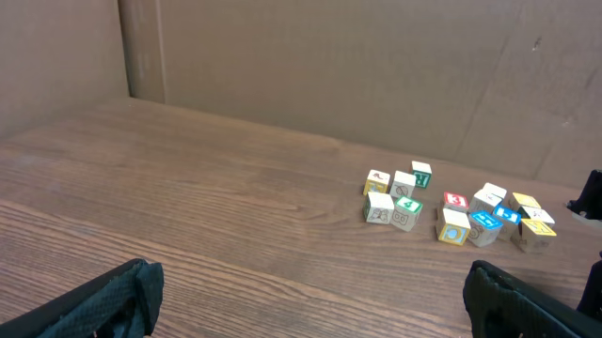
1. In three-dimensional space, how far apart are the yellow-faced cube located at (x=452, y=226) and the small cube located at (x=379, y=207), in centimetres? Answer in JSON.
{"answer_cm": 9.1}
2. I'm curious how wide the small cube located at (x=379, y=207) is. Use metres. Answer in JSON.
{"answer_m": 0.036}
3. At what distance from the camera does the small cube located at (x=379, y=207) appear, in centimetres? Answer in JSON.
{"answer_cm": 38.6}
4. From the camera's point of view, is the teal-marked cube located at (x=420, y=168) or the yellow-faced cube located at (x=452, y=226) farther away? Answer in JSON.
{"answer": "teal-marked cube"}
